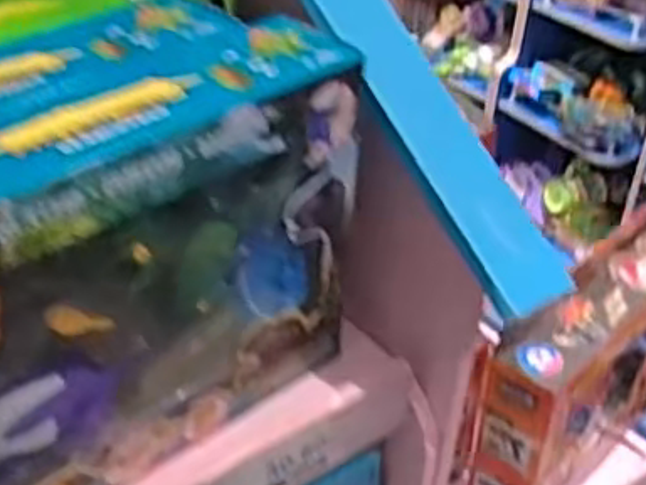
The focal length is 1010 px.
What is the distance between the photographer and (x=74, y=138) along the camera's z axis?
45.2 cm

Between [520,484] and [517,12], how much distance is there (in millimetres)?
1524

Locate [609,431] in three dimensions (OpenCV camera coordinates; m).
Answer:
(0.271, 0.180, 0.964)

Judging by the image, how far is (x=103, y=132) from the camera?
1.505 ft

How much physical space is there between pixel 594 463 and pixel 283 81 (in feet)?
1.96

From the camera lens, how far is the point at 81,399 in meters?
0.50

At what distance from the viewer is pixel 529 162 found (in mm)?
2242

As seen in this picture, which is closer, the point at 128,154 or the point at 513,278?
the point at 128,154

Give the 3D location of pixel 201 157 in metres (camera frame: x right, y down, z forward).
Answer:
(-0.059, -0.040, 0.480)

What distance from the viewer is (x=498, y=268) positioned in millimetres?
569

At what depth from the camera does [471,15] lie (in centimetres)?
247.1

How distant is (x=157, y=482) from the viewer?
0.56 metres

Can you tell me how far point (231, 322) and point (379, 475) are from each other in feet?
0.68

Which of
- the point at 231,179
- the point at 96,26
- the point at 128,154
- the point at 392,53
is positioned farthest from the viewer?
the point at 392,53

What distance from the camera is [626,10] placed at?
6.630ft

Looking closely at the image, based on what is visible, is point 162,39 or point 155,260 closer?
point 155,260

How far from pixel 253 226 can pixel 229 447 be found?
0.460 ft

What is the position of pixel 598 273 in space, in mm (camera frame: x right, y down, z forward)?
(237, 27, 884)

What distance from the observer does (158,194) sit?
0.47 metres

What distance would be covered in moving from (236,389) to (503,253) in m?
0.17

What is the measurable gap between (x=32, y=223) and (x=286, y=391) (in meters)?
0.24

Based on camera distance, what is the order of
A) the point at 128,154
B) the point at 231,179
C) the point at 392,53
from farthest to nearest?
the point at 392,53 → the point at 231,179 → the point at 128,154

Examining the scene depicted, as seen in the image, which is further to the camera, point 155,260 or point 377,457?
point 377,457
